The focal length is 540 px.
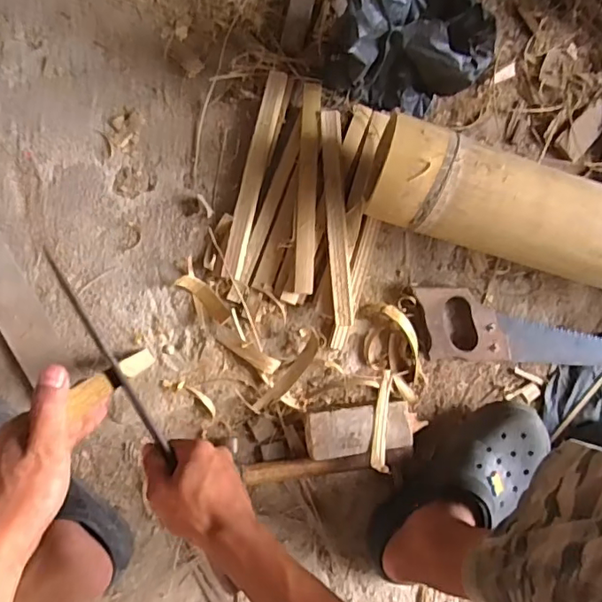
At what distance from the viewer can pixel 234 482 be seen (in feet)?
1.517

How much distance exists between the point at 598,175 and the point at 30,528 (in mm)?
768

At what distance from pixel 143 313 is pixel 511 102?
1.861ft

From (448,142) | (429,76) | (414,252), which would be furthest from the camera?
(414,252)

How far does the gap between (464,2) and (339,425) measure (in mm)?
522

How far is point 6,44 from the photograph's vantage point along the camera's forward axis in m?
0.686

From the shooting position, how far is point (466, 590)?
523mm

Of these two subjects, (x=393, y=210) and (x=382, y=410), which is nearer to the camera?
(x=393, y=210)

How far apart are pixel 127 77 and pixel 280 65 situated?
198mm

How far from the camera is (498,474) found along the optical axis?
64.0 cm

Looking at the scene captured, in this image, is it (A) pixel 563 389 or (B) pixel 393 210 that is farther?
(A) pixel 563 389

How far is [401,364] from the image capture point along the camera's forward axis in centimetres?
69.7

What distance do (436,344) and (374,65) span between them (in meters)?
0.343

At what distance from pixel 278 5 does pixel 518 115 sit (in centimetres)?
35.7

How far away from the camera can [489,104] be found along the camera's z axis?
73.0 cm

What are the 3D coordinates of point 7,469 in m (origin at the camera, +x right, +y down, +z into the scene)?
(-0.197, 0.113, 0.361)

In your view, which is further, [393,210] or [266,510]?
[266,510]

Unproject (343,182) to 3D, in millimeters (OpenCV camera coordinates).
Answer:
(53, -150, 679)

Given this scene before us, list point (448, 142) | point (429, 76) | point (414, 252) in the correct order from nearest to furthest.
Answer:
point (448, 142), point (429, 76), point (414, 252)

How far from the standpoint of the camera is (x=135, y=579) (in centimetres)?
65.7

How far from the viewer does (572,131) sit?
2.394ft

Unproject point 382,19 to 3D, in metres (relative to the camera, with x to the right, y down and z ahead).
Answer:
(0.080, -0.276, 0.524)

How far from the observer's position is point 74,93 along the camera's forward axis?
68.5 cm
